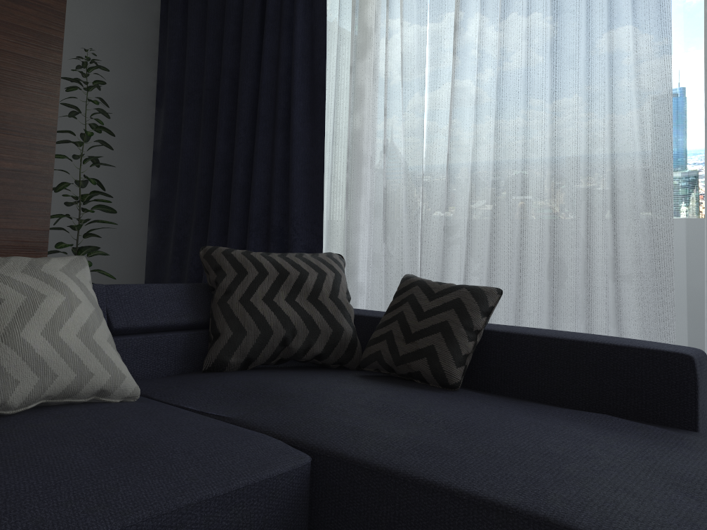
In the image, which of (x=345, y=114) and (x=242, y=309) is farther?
(x=345, y=114)

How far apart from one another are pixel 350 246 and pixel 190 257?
126 centimetres

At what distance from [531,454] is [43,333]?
1.18 meters

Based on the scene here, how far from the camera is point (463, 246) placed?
291 centimetres

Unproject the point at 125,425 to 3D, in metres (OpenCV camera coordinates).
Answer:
(-0.52, 0.36, 1.45)

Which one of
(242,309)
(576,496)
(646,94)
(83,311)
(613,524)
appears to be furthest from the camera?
(646,94)

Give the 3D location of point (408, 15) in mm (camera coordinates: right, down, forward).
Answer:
(281, -1276, 3072)

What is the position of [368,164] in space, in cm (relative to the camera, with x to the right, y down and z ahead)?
(8, -53, 327)

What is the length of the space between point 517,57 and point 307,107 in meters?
1.23

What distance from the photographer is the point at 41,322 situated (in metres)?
1.56

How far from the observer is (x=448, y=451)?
4.49ft

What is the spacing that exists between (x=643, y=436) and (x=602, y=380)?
304 millimetres

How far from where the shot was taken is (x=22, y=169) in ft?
8.71

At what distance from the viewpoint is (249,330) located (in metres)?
2.15

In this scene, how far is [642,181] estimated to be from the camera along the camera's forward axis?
239 cm

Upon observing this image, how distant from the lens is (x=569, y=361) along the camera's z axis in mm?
1913

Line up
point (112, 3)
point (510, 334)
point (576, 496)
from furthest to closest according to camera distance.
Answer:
point (112, 3), point (510, 334), point (576, 496)

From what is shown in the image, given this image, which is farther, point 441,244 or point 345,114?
point 345,114

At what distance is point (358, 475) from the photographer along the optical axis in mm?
1349

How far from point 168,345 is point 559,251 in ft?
5.16

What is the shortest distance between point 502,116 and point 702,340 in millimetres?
1190

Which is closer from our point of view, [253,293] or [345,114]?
[253,293]

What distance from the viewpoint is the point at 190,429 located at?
57.9 inches
